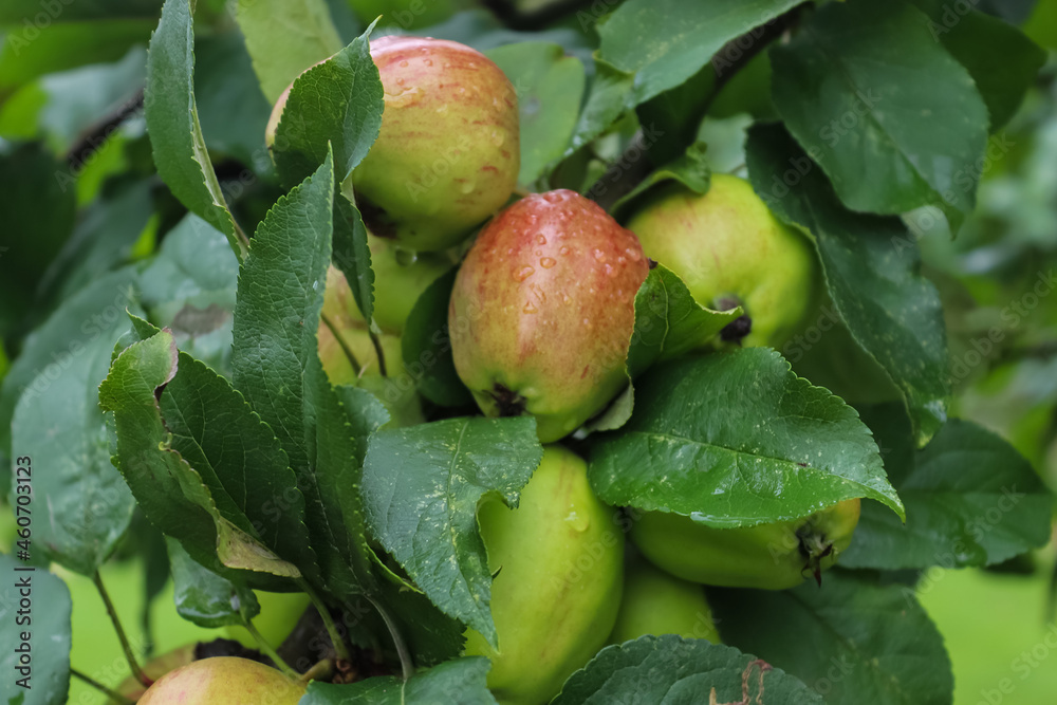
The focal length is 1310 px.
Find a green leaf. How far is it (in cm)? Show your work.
Pixel: (299, 370)
Edge pixels: (277, 202), (334, 592)
Apparent size = √((334 - 277)² + (592 - 202)²) = 394 px
Actual size ≈ 10.3 cm
Distance from the camera = focal length × actual size / apparent size = 1310 × 10.3 / 394 = 34.2 cm
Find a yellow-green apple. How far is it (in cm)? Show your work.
Pixel: (747, 548)
Edge pixels: (640, 550), (849, 543)
Apparent size = √((849 - 640)² + (550 - 543)²) = 209 px
Actual size ≈ 6.0 cm
Distance from the camera = focal length × actual size / apparent size = 1310 × 6.0 / 209 = 37.6 cm
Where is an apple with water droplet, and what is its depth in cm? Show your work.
Pixel: (548, 311)
Edge pixels: (541, 440), (569, 192)
Apparent size = √((569 - 541)² + (440 - 192)²) = 250 px
Actual size ≈ 7.1 cm
Distance from the camera = focal length × actual size / apparent size = 1310 × 7.1 / 250 = 37.2 cm
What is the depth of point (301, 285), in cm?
33.7
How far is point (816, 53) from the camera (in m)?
0.46
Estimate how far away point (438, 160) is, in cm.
37.6
